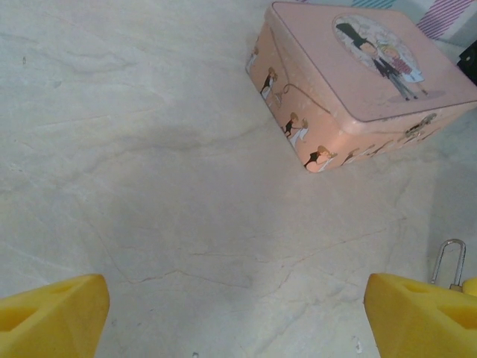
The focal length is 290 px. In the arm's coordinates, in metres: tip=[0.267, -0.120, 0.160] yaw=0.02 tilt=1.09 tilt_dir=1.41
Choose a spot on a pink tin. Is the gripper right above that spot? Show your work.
Pink tin: pixel (355, 85)
Spot straight below the gripper: (171, 339)
Offset right in the picture ≈ 0.137 m
Offset up in the picture ≈ 0.210 m
Picture right, in the arm's axes = (cos(yaw), sin(yaw)) = (cos(0.02), sin(0.02)) = (1.000, 0.020)
Picture up, in the arm's axes = (-sin(yaw), cos(yaw)) = (-0.020, 1.000)
Move = offset right · picture right + offset up · picture up = 0.137 · (1.000, 0.020) + 0.210 · (-0.020, 1.000) = (0.133, 0.213) m
Goal = tip + move = (0.267, -0.120) + (0.133, 0.213) = (0.400, 0.093) m
Length of the move = √(0.133² + 0.213²) = 0.251 m
Lined up (within 0.02 m)? 0.251 ≥ 0.02, so no
